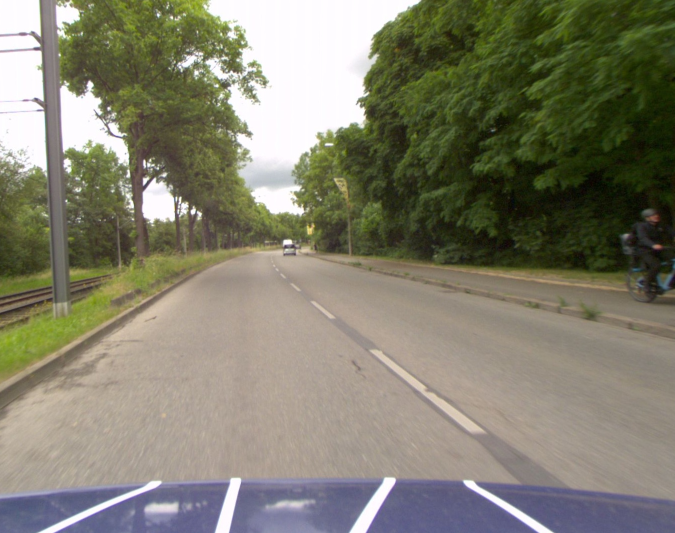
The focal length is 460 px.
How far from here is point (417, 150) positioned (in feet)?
74.4

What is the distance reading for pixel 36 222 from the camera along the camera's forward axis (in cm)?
3276

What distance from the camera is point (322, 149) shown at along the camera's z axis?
56653 millimetres

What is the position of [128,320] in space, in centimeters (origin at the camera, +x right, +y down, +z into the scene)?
(-472, 124, 956)

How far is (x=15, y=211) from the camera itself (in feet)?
95.3

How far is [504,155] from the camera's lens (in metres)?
15.8

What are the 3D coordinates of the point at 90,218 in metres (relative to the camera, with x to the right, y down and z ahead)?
(-27.32, -5.29, 45.74)

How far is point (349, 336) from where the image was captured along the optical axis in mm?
8870

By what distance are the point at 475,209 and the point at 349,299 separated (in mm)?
8427

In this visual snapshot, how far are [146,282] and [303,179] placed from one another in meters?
45.2

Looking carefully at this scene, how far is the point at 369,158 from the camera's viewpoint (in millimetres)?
28875

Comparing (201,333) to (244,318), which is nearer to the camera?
(201,333)

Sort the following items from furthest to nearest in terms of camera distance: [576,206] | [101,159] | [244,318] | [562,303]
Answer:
[101,159] → [576,206] → [562,303] → [244,318]

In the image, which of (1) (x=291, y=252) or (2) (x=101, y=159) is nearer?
(2) (x=101, y=159)

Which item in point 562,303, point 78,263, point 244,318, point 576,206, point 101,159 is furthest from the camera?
point 101,159

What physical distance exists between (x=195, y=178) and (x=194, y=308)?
15.4 metres

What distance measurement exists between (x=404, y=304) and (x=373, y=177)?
1550 centimetres

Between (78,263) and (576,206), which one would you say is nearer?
(576,206)

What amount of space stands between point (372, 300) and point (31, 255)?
31.8 metres

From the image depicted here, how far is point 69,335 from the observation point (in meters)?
7.46

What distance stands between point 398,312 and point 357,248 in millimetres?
34648

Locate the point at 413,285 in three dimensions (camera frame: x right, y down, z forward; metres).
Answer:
(2.73, 0.71, 19.01)

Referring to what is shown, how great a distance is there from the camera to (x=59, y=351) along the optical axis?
247 inches
